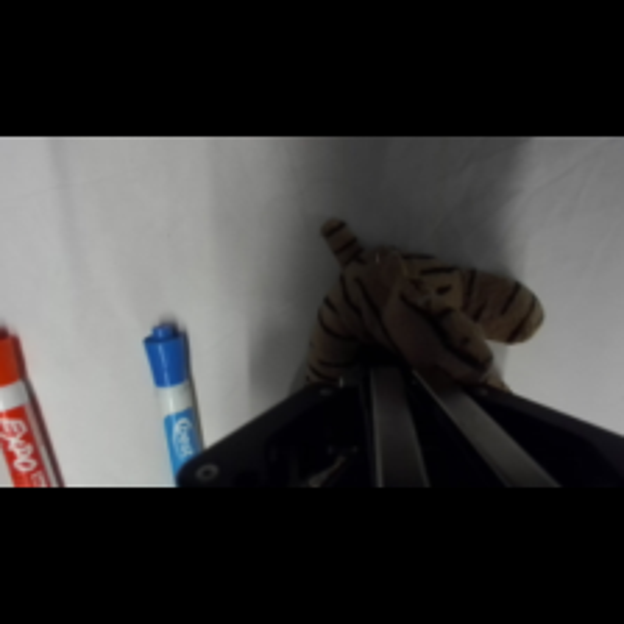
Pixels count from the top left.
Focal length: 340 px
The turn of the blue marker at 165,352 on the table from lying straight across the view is 83 deg.
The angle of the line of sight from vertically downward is 13 deg.
